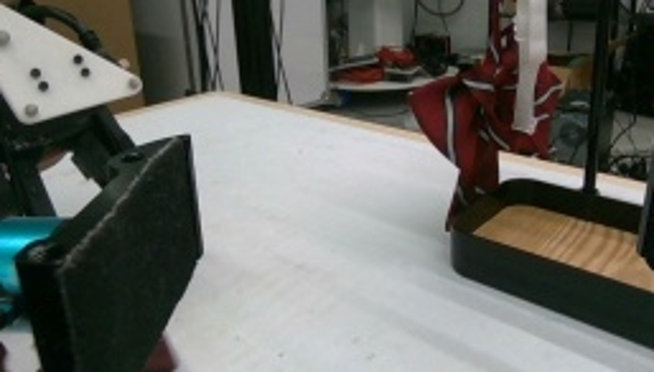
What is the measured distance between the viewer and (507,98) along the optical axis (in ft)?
1.133

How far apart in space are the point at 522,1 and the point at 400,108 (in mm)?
2628

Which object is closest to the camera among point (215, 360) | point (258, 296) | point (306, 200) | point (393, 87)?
point (215, 360)

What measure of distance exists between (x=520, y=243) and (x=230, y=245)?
0.633ft

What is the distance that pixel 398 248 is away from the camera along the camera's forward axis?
36.8cm

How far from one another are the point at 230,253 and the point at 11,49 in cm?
18.0

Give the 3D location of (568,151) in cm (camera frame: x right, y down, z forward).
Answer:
(76.9, -10.9, 170.7)

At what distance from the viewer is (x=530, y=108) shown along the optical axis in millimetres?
349

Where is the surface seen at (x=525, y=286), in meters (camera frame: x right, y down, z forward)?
(0.110, 0.055, 0.303)

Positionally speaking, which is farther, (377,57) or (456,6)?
(456,6)

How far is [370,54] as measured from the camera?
3.135 m

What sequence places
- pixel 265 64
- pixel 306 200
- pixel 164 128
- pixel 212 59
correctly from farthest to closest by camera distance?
1. pixel 265 64
2. pixel 212 59
3. pixel 164 128
4. pixel 306 200

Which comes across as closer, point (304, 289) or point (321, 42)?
point (304, 289)

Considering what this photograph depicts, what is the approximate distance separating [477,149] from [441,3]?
331.9 cm

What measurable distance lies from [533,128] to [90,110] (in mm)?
276

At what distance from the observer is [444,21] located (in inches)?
134.54

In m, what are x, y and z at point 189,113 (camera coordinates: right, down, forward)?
(-0.174, -0.094, 0.713)

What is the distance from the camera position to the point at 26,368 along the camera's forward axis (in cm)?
28.6

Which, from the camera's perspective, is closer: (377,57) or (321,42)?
(321,42)

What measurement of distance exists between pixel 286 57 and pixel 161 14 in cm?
55.3

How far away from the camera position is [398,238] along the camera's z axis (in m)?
0.383

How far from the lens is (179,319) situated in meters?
0.315

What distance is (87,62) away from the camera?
285 mm
